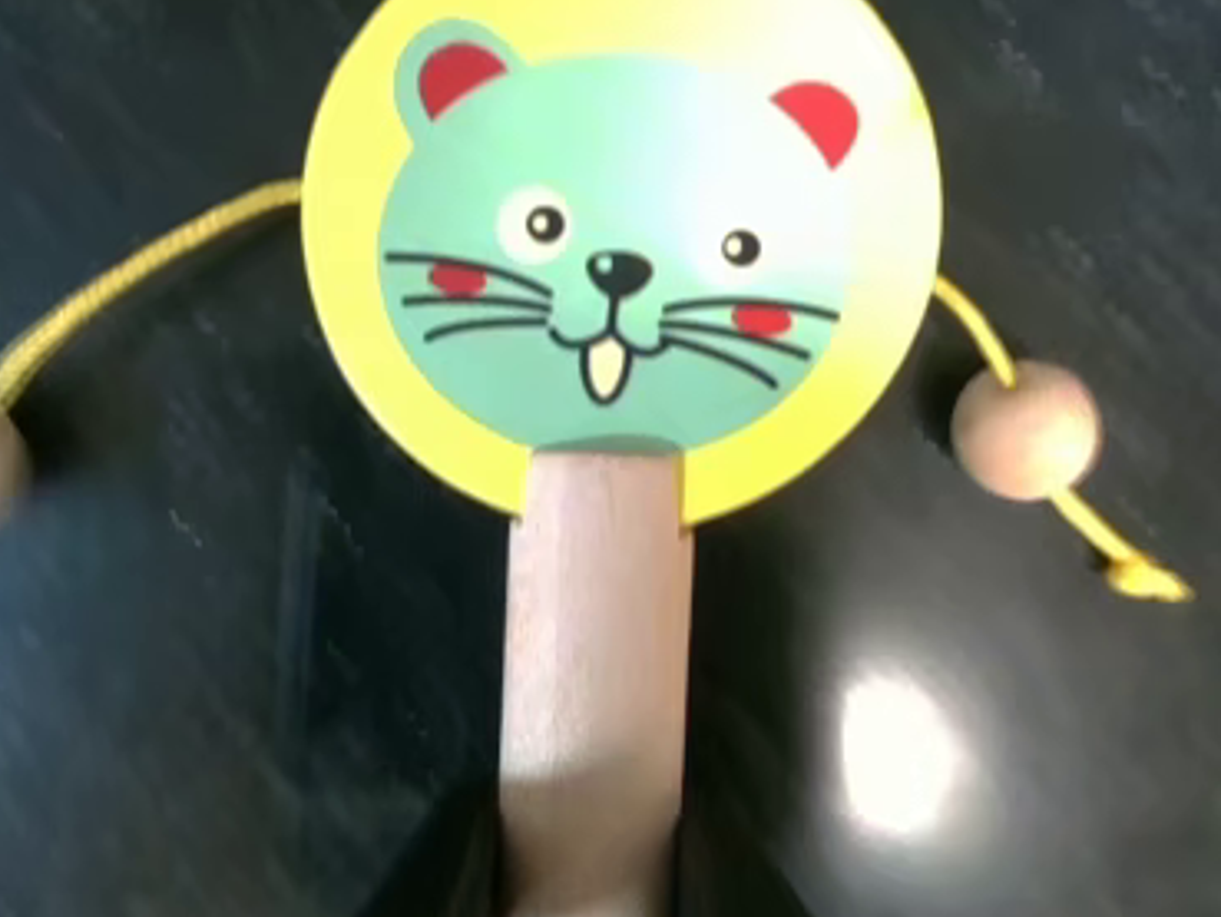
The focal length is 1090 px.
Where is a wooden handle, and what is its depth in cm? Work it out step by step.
Position in the image: (603, 551)
Edges: (500, 750), (679, 758)
Span in pixels = √((679 - 500)² + (758 - 750)²) = 179 px
Real span ≈ 1.4 cm
Distance from the camera = focal length × real span / span in pixels = 1090 × 1.4 / 179 = 8.5 cm
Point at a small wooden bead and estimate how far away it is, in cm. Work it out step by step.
Position in the image: (1030, 422)
Edges: (954, 430), (1100, 430)
Span in pixels = 1100 - 954 = 146 px
Real span ≈ 1.2 cm
Distance from the camera = focal length × real span / span in pixels = 1090 × 1.2 / 146 = 9.0 cm
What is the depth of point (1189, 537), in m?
0.100
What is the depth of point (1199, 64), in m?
0.095
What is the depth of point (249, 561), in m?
0.099
